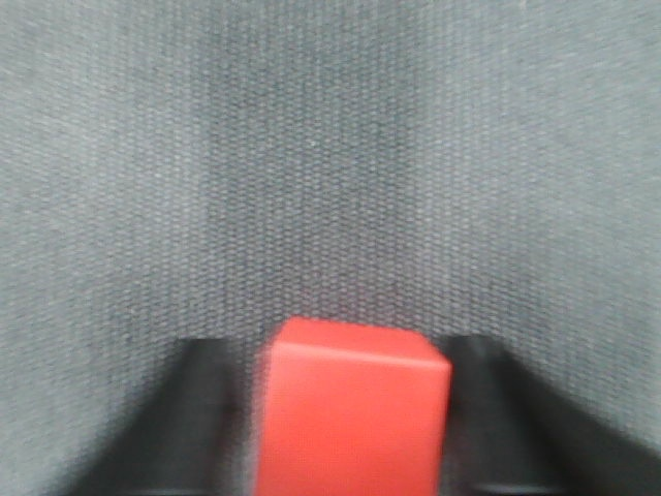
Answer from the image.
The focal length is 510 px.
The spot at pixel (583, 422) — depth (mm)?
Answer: ~77 millimetres
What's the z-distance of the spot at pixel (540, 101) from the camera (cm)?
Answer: ~12.4 centimetres
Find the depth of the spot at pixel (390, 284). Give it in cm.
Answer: ~12.3 centimetres
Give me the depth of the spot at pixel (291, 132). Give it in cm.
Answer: ~12.3 centimetres
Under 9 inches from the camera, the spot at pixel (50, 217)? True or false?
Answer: True
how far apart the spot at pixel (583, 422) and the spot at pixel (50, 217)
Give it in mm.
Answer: ~118 millimetres
